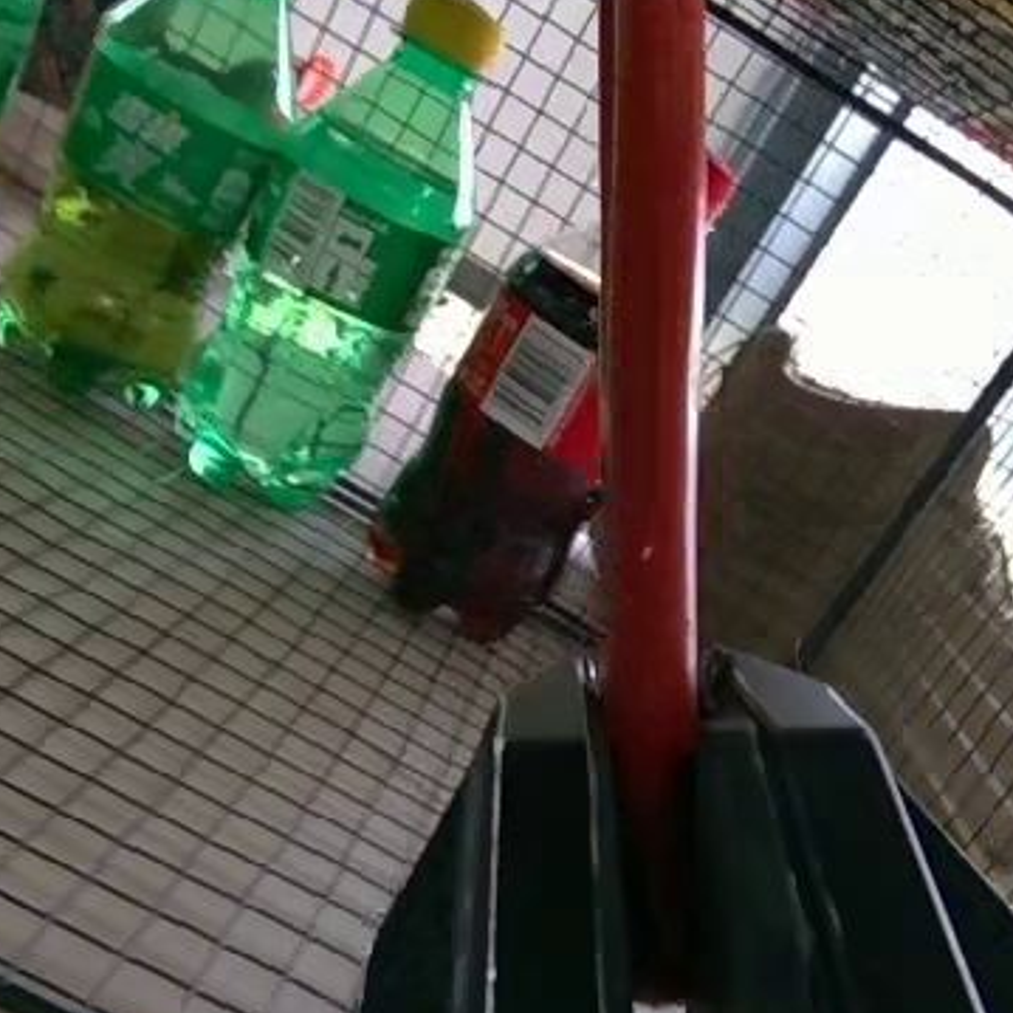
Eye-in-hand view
1. Find the distance between the bottle @ (x=362, y=218) and the camera. (in centimetres) A rough figure will do. Leave out the unit.
30
2. Determine whether the bottle @ (x=362, y=218) is wider than 10cm. (yes/no)
No
3. real length of the bottle @ (x=362, y=218)? (in centimetres) A rough figure will do. Leave out the unit.
14
